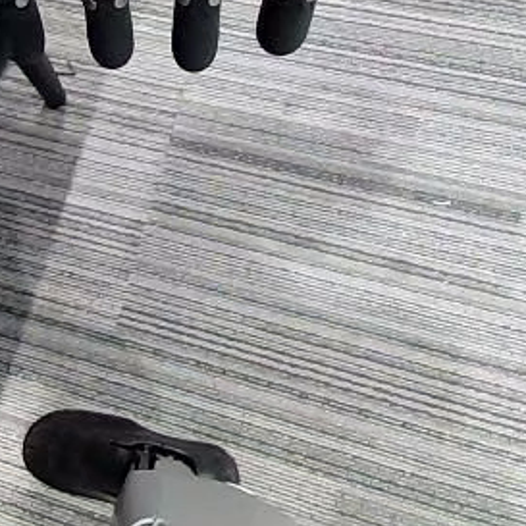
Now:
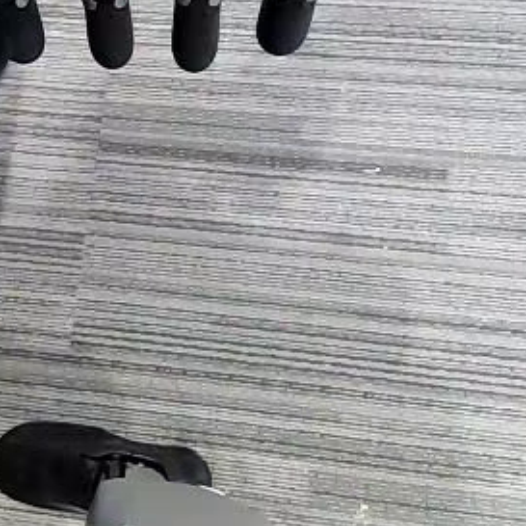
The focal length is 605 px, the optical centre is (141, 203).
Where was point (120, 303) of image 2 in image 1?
[170, 294]
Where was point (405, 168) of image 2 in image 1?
[476, 205]
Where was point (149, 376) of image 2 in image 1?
[188, 369]
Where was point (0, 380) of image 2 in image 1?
[46, 349]
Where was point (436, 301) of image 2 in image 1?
[491, 343]
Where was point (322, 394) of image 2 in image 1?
[360, 416]
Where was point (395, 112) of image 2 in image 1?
[474, 148]
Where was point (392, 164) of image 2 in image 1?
[463, 199]
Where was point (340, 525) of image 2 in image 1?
out of view
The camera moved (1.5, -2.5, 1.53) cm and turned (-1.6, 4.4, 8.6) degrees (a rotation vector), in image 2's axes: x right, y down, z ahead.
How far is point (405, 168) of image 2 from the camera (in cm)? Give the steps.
Match in image 1: (476, 205)
Lens distortion: small
Corrected for the turn = (476, 205) rotated by (1.6, -4.4, -8.6) degrees = (414, 144)
Shift in y = 144 - 168 = -24 px
Pixels from centre = 144 - 203 = -59 px
Depth = (focal length × move down - pixels from centre × move ahead) / shift = (605 × (-2.5) - (-59) × 1.53) / (-24) = (-1512.5 - (-90.27)) / (-24) = -1422.23 / (-24) = 59.3 cm
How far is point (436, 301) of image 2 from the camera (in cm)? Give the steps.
Match in image 1: (491, 343)
Lens distortion: small
Corrected for the turn = (491, 343) rotated by (1.6, -4.4, -8.6) degrees = (445, 272)
Shift in y = 272 - 301 = -29 px
Pixels from centre = 272 - 203 = 69 px
Depth = (focal length × move down - pixels from centre × move ahead) / shift = (605 × (-2.5) - 69 × 1.53) / (-29) = (-1512.5 - 105.57) / (-29) = -1618.07 / (-29) = 55.8 cm
